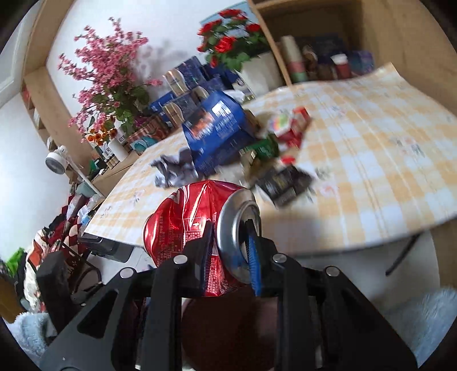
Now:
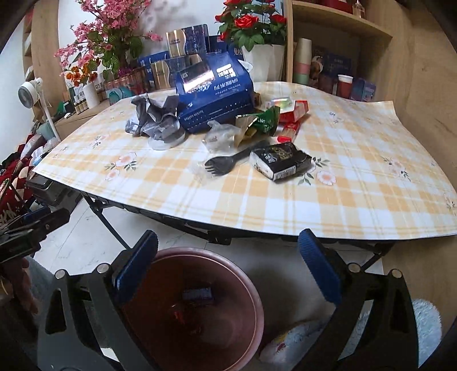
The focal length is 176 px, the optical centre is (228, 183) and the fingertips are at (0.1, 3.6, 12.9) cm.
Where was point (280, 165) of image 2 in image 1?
[280, 194]
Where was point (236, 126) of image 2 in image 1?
[242, 163]
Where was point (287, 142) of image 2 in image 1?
[288, 165]
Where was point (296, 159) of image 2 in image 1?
[295, 184]
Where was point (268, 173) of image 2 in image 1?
[271, 204]
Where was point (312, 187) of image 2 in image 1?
[314, 203]
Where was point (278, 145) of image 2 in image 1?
[279, 173]
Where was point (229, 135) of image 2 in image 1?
[236, 175]
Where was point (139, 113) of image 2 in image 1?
[162, 170]
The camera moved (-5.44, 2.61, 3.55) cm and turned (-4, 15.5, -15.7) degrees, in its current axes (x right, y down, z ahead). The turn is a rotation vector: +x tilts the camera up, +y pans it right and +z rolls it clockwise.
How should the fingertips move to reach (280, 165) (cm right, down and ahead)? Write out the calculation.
Same point in image 1: (280, 194)
Lens distortion: small
Without the rotation = (280, 194) rotated by (4, -15.5, 15.7) degrees = (228, 188)
Disparity in x = 228 - 280 = -52 px
Pixels from centre = 228 - 228 = 0 px
Depth = (focal length * move right - pixels from centre * move ahead) / disparity = (176 * (-5.44) - 0 * 3.55) / (-52) = (-957.44 - 0) / (-52) = -957.44 / (-52) = 18.4 cm
Right of the camera = (x - centre x) * depth / focal length = (280 - 228) * 18.4 / 176 = 5.4 cm
Down from the camera = (y - centre y) * depth / focal length = (165 - 183) * 18.4 / 176 = -1.9 cm
From the fingertips = (right, down, depth) - fingertips = (5.4, -1.9, 18.4) - (0.1, 3.6, 12.9) = (5.3, -5.5, 5.5) cm
Would the fingertips close on that exact spot? no
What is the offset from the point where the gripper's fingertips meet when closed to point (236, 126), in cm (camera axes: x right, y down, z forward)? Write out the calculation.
Same point in image 1: (242, 163)
Lens distortion: small
Without the rotation = (242, 163) rotated by (4, -15.5, 15.7) degrees = (201, 148)
Disparity in x = 201 - 236 = -35 px
Pixels from centre = 201 - 228 = -27 px
Depth = (focal length * move right - pixels from centre * move ahead) / disparity = (176 * (-5.44) - (-27) * 3.55) / (-35) = (-957.44 - (-95.85)) / (-35) = -861.59 / (-35) = 24.6 cm
Right of the camera: about 1.2 cm
Down from the camera: about -8.1 cm
From the fingertips = (right, down, depth) - fingertips = (1.2, -8.1, 24.6) - (0.1, 3.6, 12.9) = (1.1, -11.7, 11.7) cm
Would the fingertips close on that exact spot? no
